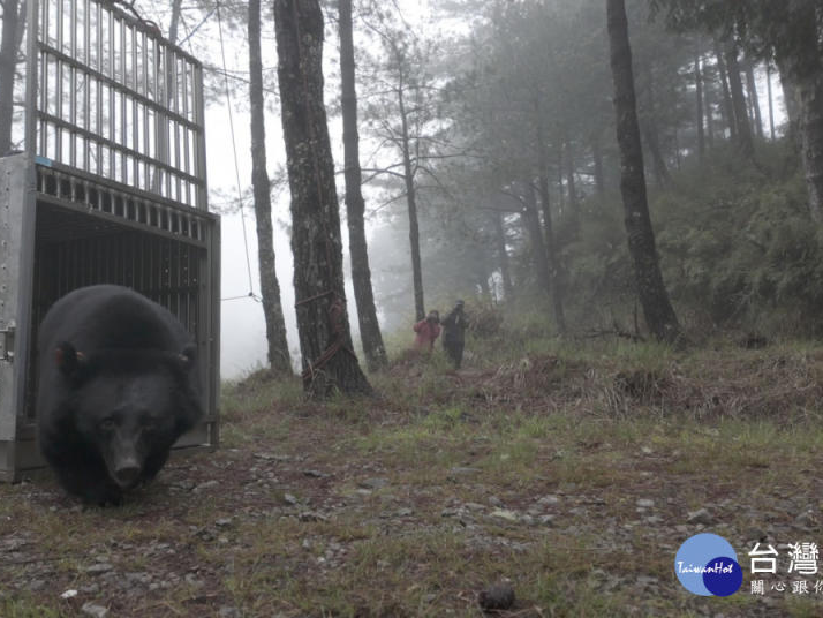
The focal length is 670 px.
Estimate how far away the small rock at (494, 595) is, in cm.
219.7
